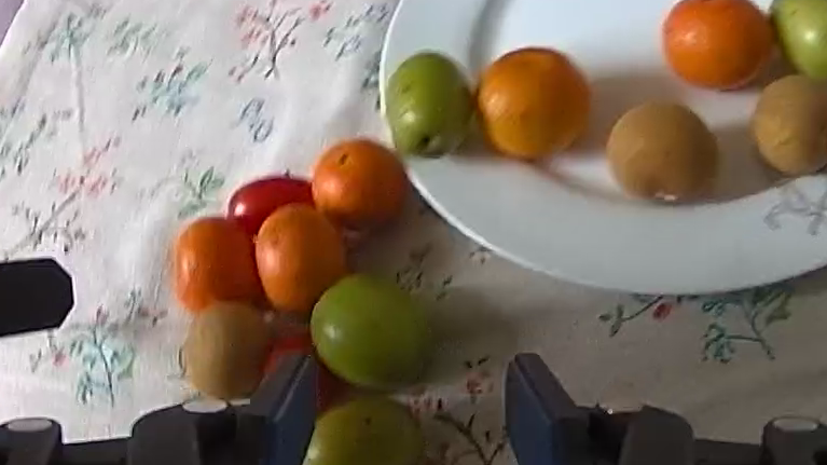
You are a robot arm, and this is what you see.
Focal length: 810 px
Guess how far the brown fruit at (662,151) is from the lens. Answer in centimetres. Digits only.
20.5

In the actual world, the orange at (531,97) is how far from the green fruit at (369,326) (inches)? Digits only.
3.1

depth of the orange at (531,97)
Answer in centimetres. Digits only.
22.6

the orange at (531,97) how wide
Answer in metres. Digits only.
0.032

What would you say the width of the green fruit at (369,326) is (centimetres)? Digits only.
3.4

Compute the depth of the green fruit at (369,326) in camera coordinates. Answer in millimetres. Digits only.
207

